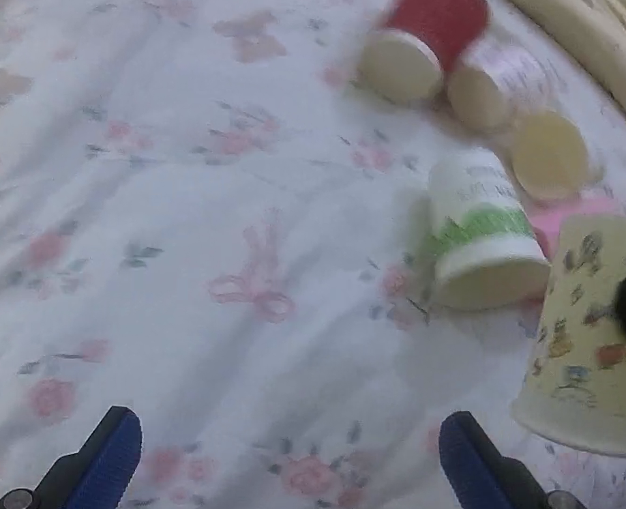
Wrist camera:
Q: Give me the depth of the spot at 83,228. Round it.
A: 20 centimetres.
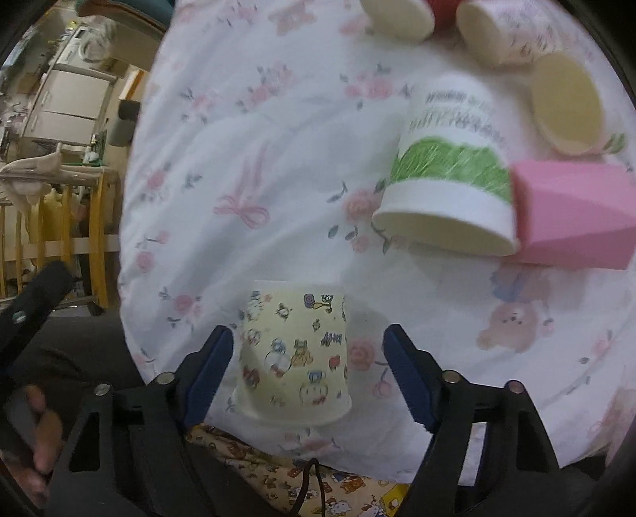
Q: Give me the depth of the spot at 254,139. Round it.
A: 17 centimetres.
